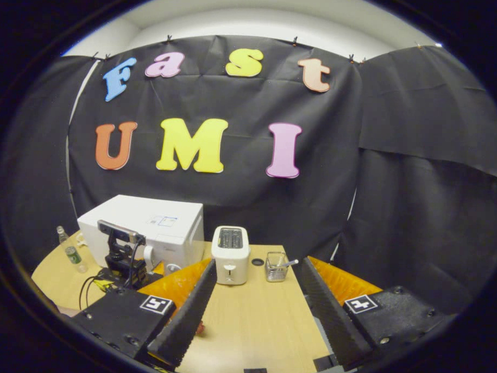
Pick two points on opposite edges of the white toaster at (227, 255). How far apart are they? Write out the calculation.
Real size: about 11.5 cm
Edge pixels: (212, 255), (249, 255)
Size in the image = 249 - 212 = 37 px
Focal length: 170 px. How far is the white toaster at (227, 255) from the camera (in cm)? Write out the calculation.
Depth = focal length * real size / size in the image = 170 * 11.5 / 37 = 52.8 cm
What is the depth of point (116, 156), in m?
0.735
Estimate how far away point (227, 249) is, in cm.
53.2
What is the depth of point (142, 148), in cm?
76.3
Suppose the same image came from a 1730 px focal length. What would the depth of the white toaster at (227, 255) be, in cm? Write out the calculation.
Depth = focal length * real size / size in the image = 1730 * 11.5 / 37 = 537.7 cm
